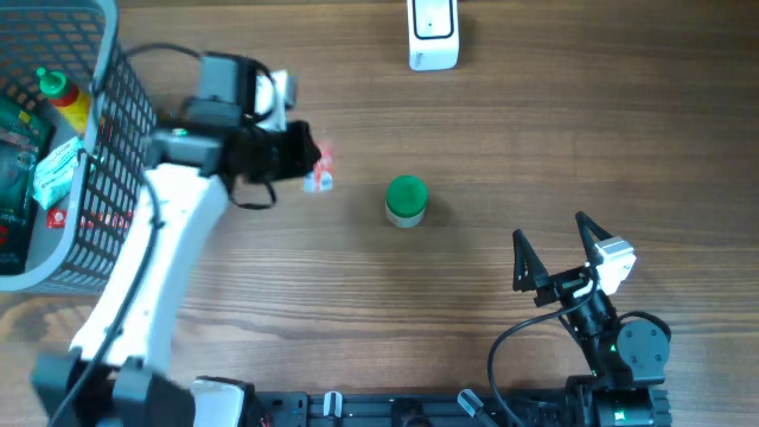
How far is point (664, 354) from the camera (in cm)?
57.9
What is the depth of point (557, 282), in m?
0.665
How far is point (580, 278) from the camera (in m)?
0.672
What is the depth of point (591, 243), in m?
0.747
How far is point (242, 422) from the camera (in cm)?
69.3
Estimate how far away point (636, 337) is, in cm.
58.6
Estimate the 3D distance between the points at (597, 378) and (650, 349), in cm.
14.2
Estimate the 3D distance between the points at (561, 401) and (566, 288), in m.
0.168
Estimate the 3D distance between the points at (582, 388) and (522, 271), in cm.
16.0
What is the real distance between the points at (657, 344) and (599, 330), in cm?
9.0
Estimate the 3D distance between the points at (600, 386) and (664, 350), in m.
0.094
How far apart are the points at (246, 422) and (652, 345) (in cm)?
50.4
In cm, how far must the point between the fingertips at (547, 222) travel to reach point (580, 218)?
4.9
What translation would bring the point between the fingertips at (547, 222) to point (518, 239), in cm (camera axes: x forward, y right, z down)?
-2.3, -4.4, 2.1
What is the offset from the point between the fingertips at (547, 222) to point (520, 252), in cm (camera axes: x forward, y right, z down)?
-1.5, -4.1, 3.9
